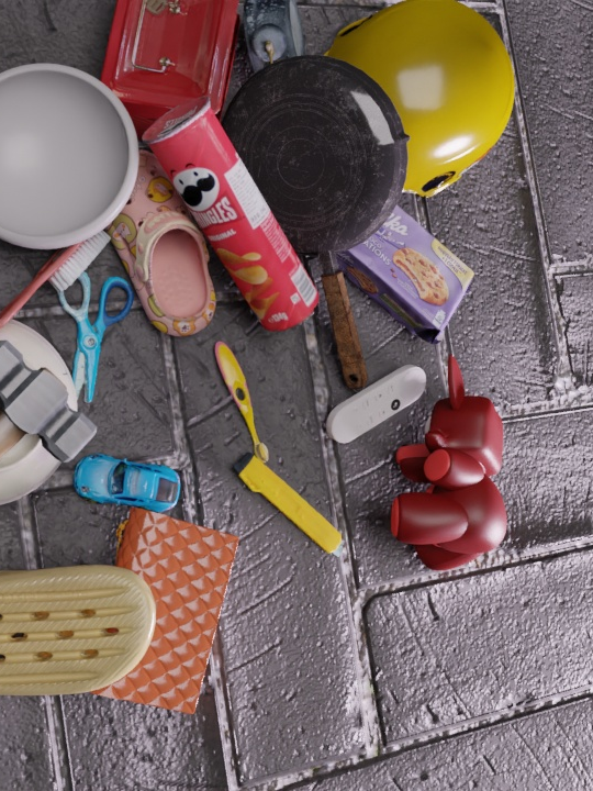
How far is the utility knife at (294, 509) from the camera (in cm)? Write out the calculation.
Edges: (239, 459), (338, 550)
Real span parallel to the image plane ≈ 14.1 cm
Apparent span = √((338 − 239)² + (550 − 459)²) = 134 px
Focal length ≈ 1010 px
Distance = focal length × real span ÷ apparent span = 1010 × 14.1 ÷ 134 = 106.3 cm
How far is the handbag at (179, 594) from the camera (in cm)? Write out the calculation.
Edges: (182, 520), (137, 703)
Real span parallel to the image plane ≈ 18.0 cm
Apparent span = √((182 − 137)² + (703 − 520)²) = 188 px
Distance = focal length × real span ÷ apparent span = 1010 × 18.0 ÷ 188 = 96.7 cm
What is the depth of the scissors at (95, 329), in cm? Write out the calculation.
Edges: (130, 284), (82, 399)
Real span parallel to the image plane ≈ 12.4 cm
Apparent span = √((130 − 82)² + (399 − 284)²) = 125 px
Distance = focal length × real span ÷ apparent span = 1010 × 12.4 ÷ 125 = 100.2 cm
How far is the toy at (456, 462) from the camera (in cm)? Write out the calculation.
Edges: (449, 356), (449, 569)
Real span parallel to the image plane ≈ 22.8 cm
Apparent span = 569 − 356 = 213 px
Distance = focal length × real span ÷ apparent span = 1010 × 22.8 ÷ 213 = 108.1 cm
